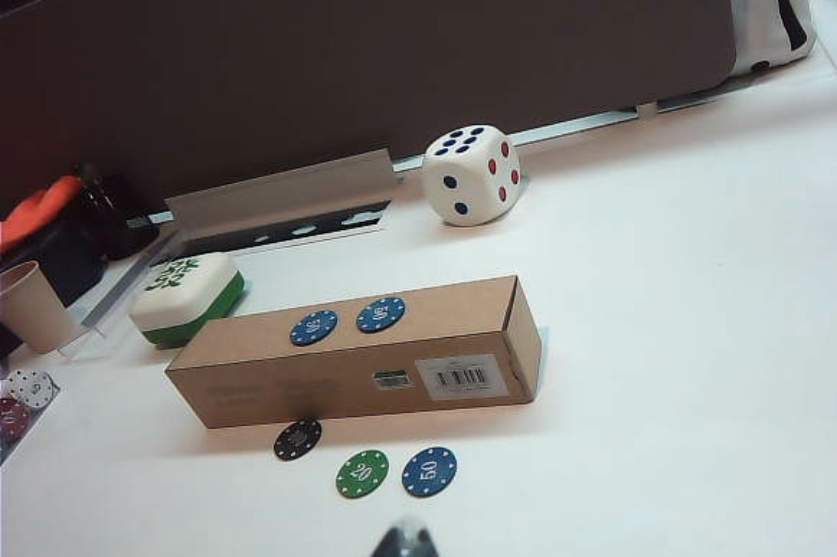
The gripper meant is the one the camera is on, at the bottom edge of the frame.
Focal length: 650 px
The approach depth from the fingertips to the box located at (x=463, y=349) is about 292 mm.
The TCP must translate sideways to align with the green chip located at (x=363, y=472), by 71 mm to the left.
Relative to the camera, the green chip located at (x=363, y=472) sits at a depth of 461 mm.
The depth of the blue chip located at (x=430, y=471) is 439 mm.
